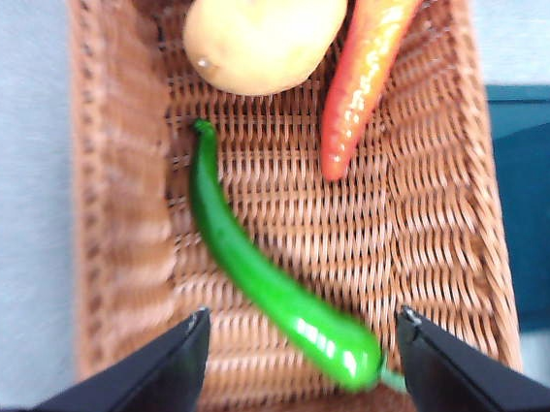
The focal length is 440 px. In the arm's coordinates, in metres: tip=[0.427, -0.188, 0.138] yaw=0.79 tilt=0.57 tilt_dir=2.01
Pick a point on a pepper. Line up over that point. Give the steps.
Pepper: at (270, 292)
Where the gripper would land: (267, 318)
Error right in the picture: about 0.001 m
Error up in the picture: about 0.013 m
Picture right, in the arm's axes = (cos(yaw), sin(yaw)) = (cos(0.79), sin(0.79)) = (0.704, 0.710)
Picture up, in the arm's axes = (-sin(yaw), cos(yaw)) = (-0.710, 0.704)
Move = error right * picture right + error up * picture up = 0.001 * (0.704, 0.710) + 0.013 * (-0.710, 0.704) = (-0.009, 0.010) m
New position = tip + move = (0.427, -0.188) + (-0.009, 0.010) = (0.418, -0.178) m
Distance to move = sqrt((-0.009)^2 + 0.010^2) = 0.013 m
Lined up to begin with (within 0.02 m)? 0.013 < 0.02, so yes
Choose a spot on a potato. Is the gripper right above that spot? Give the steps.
Potato: at (261, 41)
Where the gripper would land: (267, 318)
Error right in the picture: about -0.009 m
Error up in the picture: about 0.127 m
Picture right, in the arm's axes = (cos(yaw), sin(yaw)) = (cos(0.79), sin(0.79)) = (0.704, 0.710)
Picture up, in the arm's axes = (-sin(yaw), cos(yaw)) = (-0.710, 0.704)
Move = error right * picture right + error up * picture up = -0.009 * (0.704, 0.710) + 0.127 * (-0.710, 0.704) = (-0.097, 0.083) m
New position = tip + move = (0.427, -0.188) + (-0.097, 0.083) = (0.330, -0.105) m
Distance to move = sqrt((-0.097)^2 + 0.083^2) = 0.128 m
Lined up (within 0.02 m)? 0.128 >= 0.02, so no
